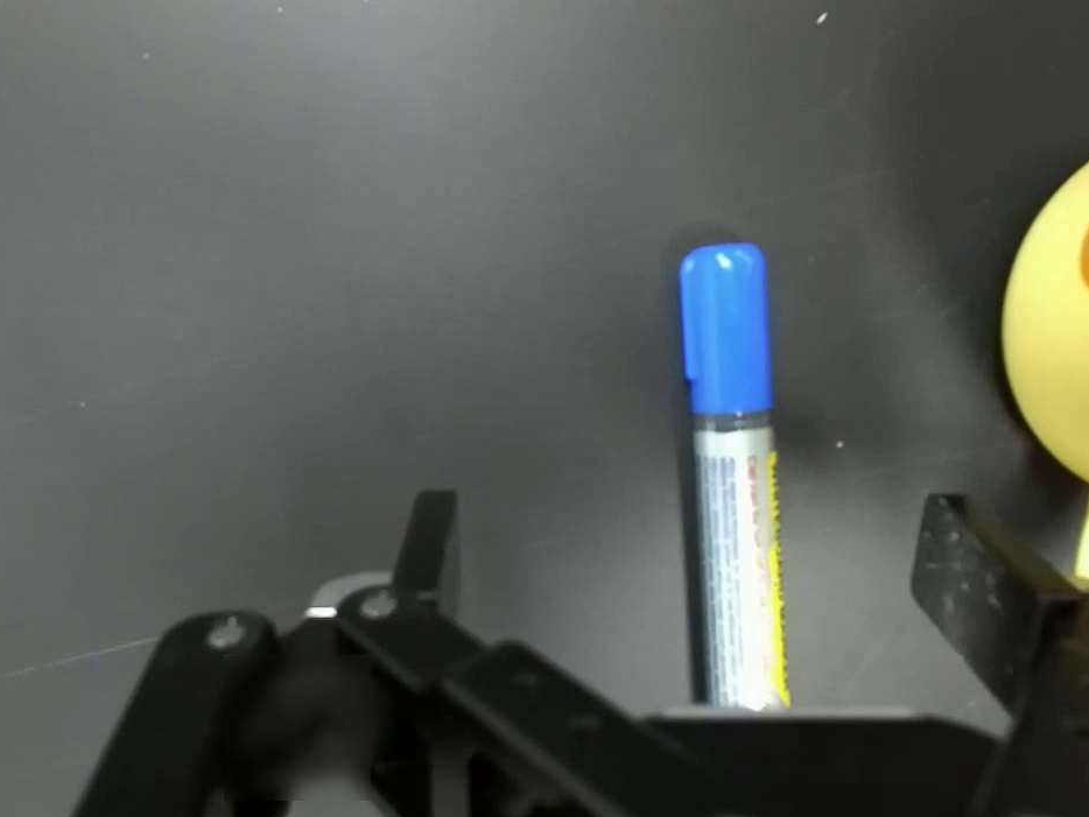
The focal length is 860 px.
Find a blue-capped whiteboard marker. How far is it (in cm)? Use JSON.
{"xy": [722, 272], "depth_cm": 18.3}
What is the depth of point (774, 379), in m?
0.199
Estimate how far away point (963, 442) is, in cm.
20.1
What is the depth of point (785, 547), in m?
0.204
